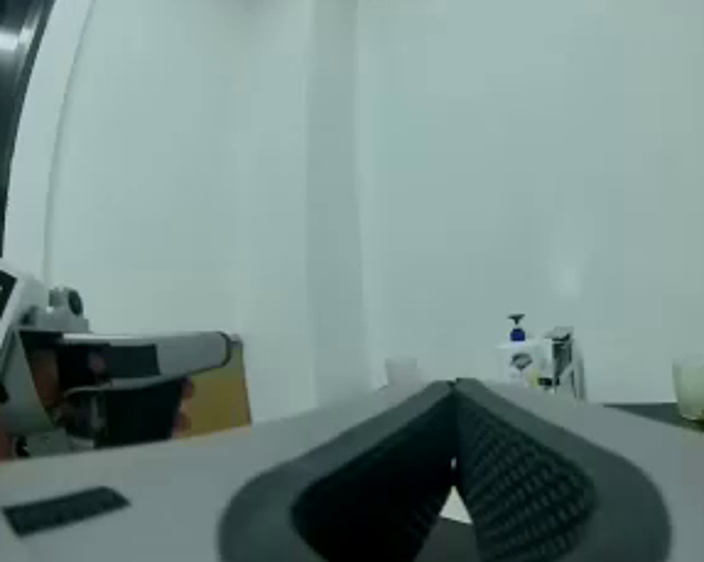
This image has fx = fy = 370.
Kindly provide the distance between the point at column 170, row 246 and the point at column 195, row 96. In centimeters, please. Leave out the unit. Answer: 45.4
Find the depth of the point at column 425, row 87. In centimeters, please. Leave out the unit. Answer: 90.1
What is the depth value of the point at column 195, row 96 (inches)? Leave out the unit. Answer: 41.4
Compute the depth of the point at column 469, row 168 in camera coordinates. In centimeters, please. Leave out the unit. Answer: 83.7
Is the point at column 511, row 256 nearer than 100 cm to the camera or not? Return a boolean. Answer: True
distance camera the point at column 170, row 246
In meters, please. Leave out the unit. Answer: 1.037
